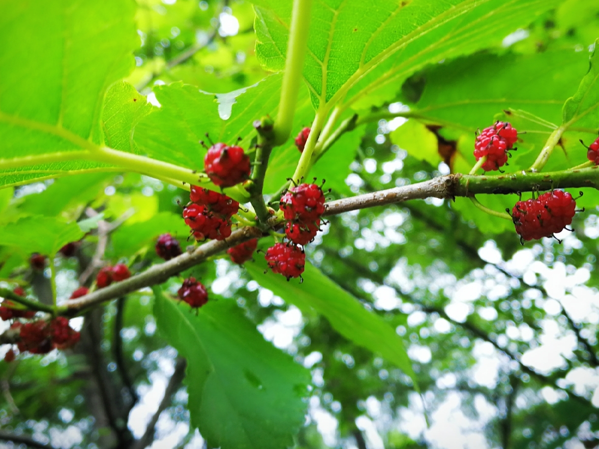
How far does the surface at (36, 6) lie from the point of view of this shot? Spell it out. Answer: one hundred twenty-two millimetres
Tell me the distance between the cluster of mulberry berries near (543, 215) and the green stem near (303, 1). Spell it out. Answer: eighty-one millimetres
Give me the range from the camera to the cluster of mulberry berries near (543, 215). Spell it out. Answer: one hundred sixty-one millimetres
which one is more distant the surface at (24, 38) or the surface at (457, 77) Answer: the surface at (457, 77)
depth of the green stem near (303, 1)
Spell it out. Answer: one hundred thirty-four millimetres
